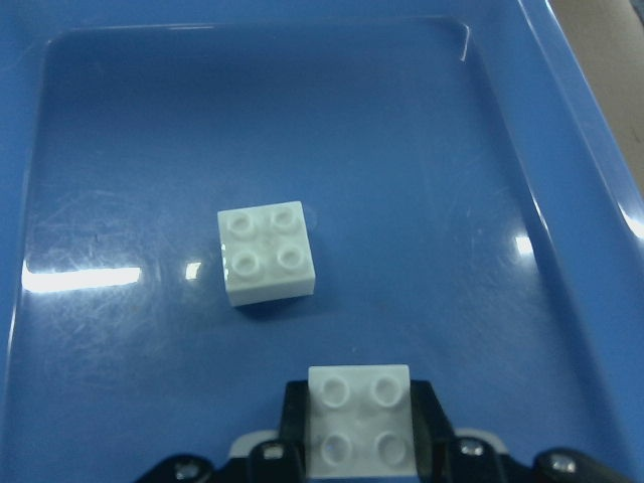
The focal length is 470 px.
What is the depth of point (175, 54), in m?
0.230
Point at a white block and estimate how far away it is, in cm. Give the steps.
Location: (267, 259)
Endpoints: (260, 207), (272, 298)
Apparent size = sqrt((272 - 260)^2 + (298 - 207)^2) = 92 px
True size: about 3.5 cm
Distance = focal length * true size / apparent size = 470 * 3.5 / 92 = 17.9 cm
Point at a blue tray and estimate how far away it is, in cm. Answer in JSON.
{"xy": [439, 138], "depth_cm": 22.2}
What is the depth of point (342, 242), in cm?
19.5
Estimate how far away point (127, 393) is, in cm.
16.4
